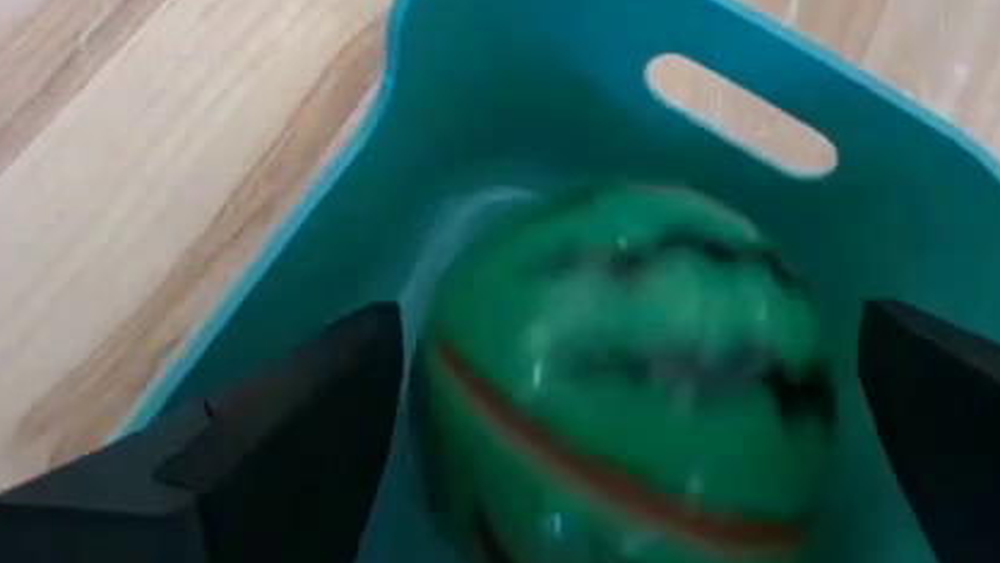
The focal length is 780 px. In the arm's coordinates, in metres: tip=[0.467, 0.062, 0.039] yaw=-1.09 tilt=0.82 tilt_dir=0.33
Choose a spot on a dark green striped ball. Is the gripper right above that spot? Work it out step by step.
Dark green striped ball: at (621, 393)
Going straight down, the gripper lands at: (629, 331)
Gap right in the image ≈ -0.005 m
Gap up in the image ≈ -0.011 m
Image right, in the arm's axes = (cos(yaw), sin(yaw)) = (cos(-1.09), sin(-1.09)) = (0.462, -0.887)
Image up, in the arm's axes = (-sin(yaw), cos(yaw)) = (0.887, 0.462)
Move = gap right · image right + gap up · image up = -0.005 · (0.462, -0.887) + (-0.011) · (0.887, 0.462) = (-0.012, -0.001) m
Target = tip + move = (0.467, 0.062) + (-0.012, -0.001) = (0.455, 0.061) m
Distance to move = √((-0.012)² + (-0.001)²) = 0.012 m
Lined up (within 0.02 m)? 0.012 < 0.02, so yes
